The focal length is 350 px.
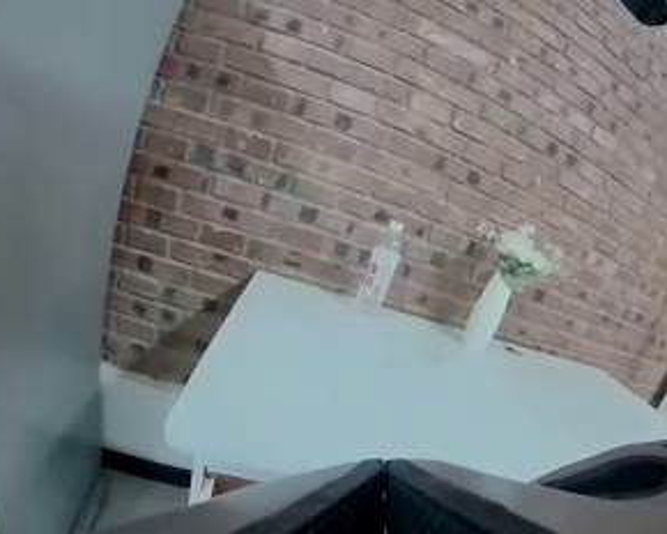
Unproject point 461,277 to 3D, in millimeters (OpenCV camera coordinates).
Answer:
(344, 26, 899)

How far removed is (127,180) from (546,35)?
1.123 meters

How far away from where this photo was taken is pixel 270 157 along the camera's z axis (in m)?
0.785

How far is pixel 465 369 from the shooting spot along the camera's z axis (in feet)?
2.189

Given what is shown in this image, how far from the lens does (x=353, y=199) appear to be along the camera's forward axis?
82.4 cm

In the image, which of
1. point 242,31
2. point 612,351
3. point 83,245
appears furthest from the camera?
point 612,351

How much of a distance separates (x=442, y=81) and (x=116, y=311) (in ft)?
3.251

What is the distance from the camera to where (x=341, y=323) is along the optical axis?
69.6 centimetres

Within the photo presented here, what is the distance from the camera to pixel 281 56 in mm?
731

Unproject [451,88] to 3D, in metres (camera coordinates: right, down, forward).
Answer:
(0.278, -0.442, 0.777)

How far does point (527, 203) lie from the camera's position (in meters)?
0.865

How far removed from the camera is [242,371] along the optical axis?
421mm

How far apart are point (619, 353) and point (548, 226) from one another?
670 mm

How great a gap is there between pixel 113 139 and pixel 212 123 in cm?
22.3

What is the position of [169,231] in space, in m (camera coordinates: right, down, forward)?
(-0.389, -0.087, 0.802)

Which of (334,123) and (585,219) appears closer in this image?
(334,123)

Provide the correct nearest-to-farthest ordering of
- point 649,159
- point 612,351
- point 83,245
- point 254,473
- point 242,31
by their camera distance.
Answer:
point 254,473 < point 83,245 < point 242,31 < point 649,159 < point 612,351

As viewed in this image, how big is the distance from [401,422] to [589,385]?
77.1cm

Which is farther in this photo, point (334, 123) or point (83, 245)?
point (334, 123)

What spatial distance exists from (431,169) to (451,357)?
456 mm

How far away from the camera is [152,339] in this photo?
2.826 ft

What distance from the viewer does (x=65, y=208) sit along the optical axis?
0.511 meters

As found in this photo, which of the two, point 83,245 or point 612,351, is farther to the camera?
point 612,351
